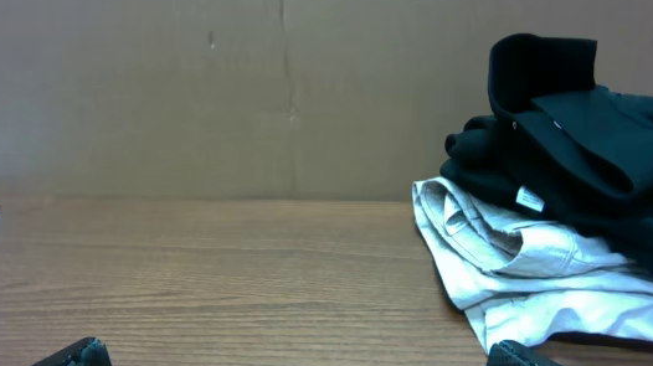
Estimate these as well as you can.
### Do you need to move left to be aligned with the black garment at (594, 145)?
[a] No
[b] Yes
a

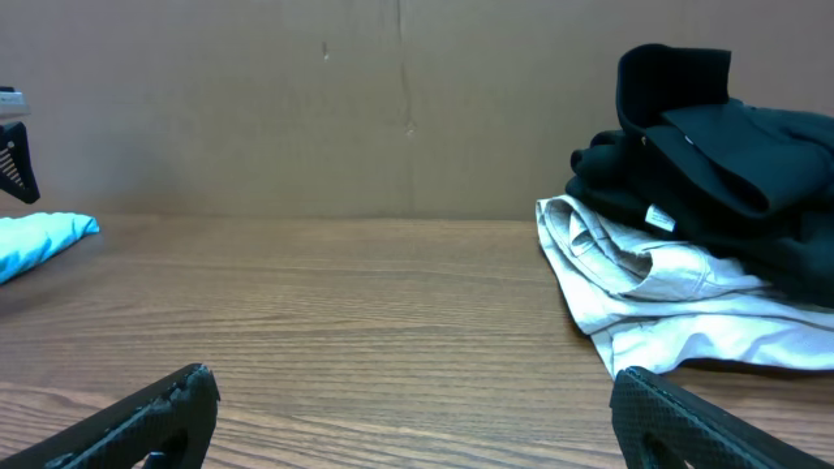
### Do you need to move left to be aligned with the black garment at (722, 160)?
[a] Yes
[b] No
b

